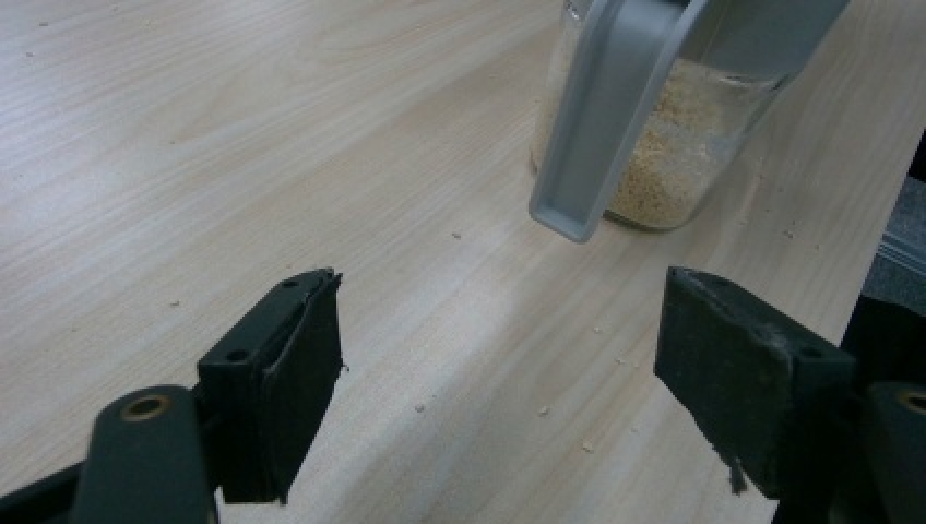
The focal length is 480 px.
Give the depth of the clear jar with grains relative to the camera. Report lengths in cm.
14

